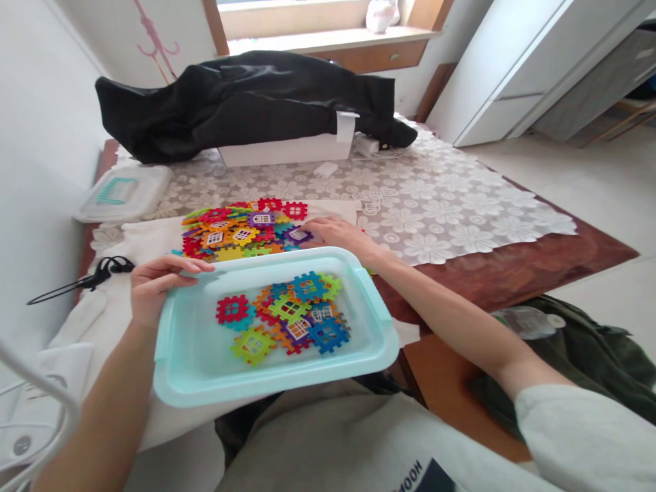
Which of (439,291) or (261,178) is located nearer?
(439,291)

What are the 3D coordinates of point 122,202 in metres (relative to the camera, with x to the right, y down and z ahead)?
(-0.497, -0.140, 0.453)

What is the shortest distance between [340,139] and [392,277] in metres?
0.417

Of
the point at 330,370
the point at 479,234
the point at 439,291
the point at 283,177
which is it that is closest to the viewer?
the point at 330,370

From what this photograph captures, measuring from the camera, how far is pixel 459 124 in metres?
1.906

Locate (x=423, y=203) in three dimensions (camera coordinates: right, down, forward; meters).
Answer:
(0.217, -0.132, 0.538)

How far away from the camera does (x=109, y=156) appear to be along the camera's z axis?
1.804ft

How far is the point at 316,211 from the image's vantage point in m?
0.475

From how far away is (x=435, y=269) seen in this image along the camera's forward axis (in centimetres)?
43.7

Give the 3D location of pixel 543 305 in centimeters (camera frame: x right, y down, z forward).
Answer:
(55.3, 20.6, 65.7)

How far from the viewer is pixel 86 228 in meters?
0.422

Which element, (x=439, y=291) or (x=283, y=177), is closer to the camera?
(x=439, y=291)

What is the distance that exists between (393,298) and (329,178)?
40.5 cm

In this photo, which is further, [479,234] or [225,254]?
[479,234]

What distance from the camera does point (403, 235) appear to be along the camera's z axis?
1.555 ft

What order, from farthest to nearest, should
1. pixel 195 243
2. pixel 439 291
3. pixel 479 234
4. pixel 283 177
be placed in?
1. pixel 283 177
2. pixel 479 234
3. pixel 195 243
4. pixel 439 291

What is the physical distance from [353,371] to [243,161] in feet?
1.985

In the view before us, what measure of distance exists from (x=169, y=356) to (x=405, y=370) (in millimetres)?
615

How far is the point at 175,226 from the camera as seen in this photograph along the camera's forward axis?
0.396 m

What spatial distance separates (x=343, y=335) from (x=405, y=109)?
266.1 centimetres

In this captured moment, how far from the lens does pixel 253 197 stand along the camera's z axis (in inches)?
19.64

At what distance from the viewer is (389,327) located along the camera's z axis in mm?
240

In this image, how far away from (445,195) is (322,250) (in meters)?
0.433
